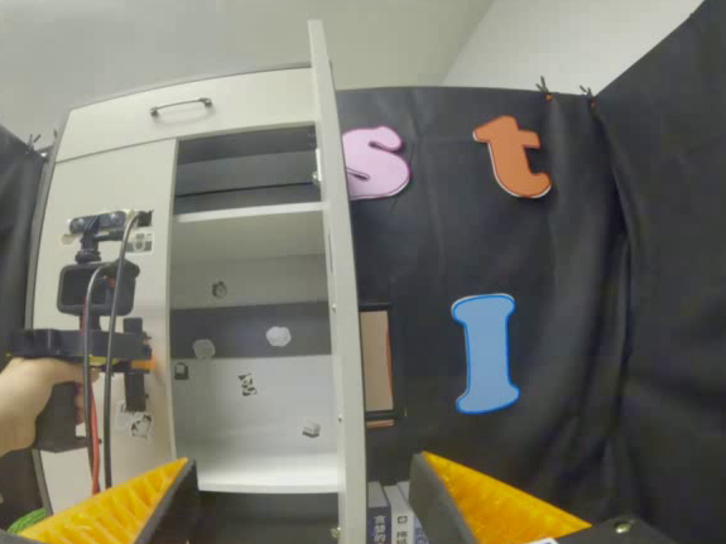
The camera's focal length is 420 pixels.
pixel <571, 241> camera depth: 91 centimetres
estimated depth of pixel <188, 115>: 60 centimetres
3D dist pixel <268, 100> to pixel <22, 389>: 62 centimetres
pixel <409, 102> z distance from camera: 106 centimetres
